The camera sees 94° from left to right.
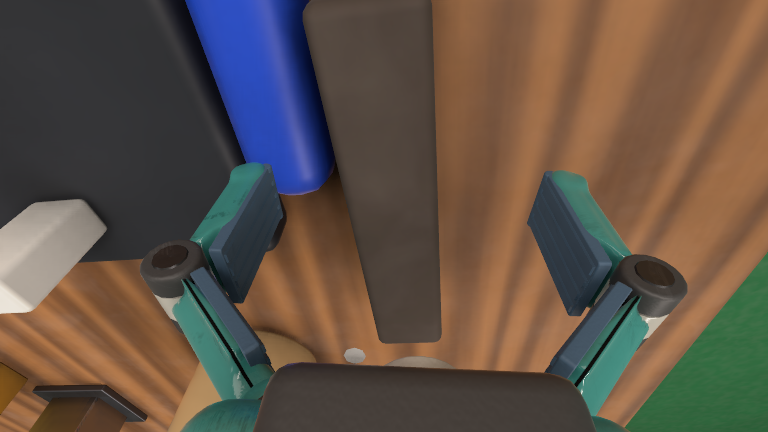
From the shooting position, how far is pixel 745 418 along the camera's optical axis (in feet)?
7.54

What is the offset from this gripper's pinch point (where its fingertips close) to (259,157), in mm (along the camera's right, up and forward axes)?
(-62, 17, 20)

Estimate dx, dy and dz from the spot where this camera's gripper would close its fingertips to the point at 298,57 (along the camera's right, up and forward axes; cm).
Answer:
(-4.0, 5.0, -0.2)

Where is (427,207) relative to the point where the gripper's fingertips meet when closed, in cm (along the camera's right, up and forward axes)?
(1.0, -0.5, 1.6)

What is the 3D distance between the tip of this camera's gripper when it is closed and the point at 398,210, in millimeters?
19

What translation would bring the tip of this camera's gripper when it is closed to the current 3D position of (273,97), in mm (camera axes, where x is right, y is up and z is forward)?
(-50, 36, 2)

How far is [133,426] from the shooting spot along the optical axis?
1.618ft

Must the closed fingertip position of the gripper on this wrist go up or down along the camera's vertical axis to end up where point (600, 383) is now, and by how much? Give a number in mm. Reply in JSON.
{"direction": "down", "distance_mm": 44}

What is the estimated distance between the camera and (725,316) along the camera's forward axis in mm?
1617

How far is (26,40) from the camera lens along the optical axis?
0.13 metres

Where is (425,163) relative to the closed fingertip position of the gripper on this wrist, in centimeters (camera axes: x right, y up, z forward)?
(0.8, 1.1, 0.2)

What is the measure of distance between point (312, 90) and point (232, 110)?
33 mm

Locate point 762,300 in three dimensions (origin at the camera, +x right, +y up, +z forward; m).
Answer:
(1.616, -0.361, 1.535)

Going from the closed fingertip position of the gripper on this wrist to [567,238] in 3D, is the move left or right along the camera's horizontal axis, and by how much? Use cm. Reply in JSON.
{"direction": "right", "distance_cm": 4.8}

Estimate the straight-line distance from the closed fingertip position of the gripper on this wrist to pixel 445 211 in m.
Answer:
0.09

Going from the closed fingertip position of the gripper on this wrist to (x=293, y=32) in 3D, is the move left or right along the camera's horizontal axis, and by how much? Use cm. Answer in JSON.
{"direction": "left", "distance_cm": 4.0}

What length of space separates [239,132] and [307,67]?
41 mm

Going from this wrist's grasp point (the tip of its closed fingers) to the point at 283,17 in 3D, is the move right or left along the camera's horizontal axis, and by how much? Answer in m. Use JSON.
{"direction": "left", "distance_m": 0.043}

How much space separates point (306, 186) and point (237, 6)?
0.07 metres

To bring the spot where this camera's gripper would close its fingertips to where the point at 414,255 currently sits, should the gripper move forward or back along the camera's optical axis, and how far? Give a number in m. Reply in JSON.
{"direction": "forward", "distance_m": 0.035}
